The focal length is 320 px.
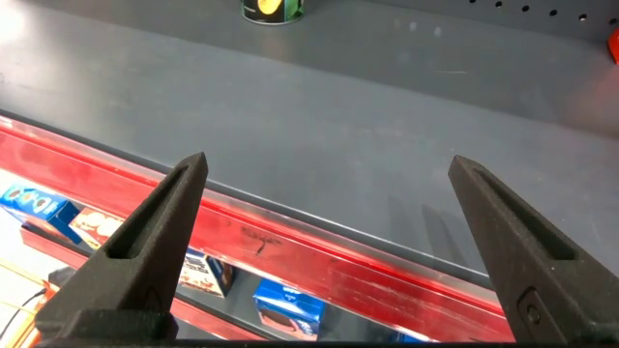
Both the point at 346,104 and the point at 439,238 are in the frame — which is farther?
the point at 346,104

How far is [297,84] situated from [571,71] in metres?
0.242

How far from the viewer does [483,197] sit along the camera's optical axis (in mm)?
99

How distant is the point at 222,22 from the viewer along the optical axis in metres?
0.321

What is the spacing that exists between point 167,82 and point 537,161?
10.98 inches

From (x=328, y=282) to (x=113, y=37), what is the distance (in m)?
0.298

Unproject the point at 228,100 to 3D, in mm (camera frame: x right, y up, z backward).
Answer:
(-61, 57, -244)

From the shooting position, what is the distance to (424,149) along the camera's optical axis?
0.709ft

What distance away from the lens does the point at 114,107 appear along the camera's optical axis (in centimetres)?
23.5

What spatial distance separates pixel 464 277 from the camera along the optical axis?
0.161 metres

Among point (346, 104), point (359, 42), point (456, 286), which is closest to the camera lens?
point (456, 286)

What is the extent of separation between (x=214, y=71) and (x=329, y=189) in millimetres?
153

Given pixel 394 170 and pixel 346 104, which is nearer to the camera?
pixel 394 170

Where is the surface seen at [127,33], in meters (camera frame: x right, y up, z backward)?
(-0.174, 0.135, -0.304)

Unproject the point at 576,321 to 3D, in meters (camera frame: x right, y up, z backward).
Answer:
(0.054, -0.030, -0.063)

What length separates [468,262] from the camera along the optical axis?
0.166 meters

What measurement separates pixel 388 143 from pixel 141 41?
24.8 centimetres

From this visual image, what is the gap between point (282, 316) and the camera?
45.0 cm

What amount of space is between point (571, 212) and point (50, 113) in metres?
0.352

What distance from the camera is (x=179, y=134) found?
219 millimetres

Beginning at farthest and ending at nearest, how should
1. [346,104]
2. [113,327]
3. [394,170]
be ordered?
[346,104]
[394,170]
[113,327]

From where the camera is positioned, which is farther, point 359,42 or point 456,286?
point 359,42

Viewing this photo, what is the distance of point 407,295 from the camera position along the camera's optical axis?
16.9 cm
